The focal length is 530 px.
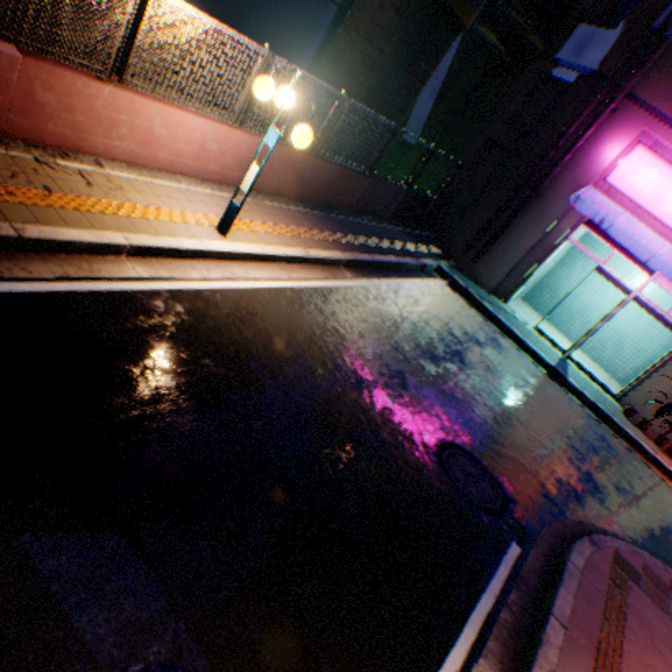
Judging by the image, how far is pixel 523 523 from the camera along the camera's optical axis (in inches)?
289

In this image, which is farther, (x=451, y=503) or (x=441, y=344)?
(x=441, y=344)

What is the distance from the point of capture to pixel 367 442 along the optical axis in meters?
6.52

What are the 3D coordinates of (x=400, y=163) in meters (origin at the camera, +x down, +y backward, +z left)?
(-13.11, -44.40, -4.72)

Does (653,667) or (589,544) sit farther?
(589,544)

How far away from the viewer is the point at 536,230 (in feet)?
54.2

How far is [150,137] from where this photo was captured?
26.5ft

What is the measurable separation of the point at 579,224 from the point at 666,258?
8.06 ft

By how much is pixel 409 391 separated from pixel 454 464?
1458 millimetres

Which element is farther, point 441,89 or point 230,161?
point 441,89

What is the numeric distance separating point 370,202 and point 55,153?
9.31m

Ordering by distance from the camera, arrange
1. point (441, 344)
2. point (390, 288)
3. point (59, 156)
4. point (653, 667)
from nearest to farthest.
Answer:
point (653, 667), point (59, 156), point (441, 344), point (390, 288)

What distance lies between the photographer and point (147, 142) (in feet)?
26.6

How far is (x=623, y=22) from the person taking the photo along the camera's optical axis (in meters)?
15.8

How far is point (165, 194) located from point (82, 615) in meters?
6.63

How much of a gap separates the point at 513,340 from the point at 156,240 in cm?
1116

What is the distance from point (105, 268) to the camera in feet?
19.7

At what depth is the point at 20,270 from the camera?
16.7 ft

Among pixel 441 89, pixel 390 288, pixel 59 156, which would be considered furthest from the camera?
pixel 441 89

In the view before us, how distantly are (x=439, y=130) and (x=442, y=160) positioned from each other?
7.17 feet

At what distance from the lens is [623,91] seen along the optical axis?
1507 cm

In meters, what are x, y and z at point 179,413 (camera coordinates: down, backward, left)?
(0.75, -4.87, 1.51)

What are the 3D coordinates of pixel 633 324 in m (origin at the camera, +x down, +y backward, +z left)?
(-0.19, -18.46, -9.53)
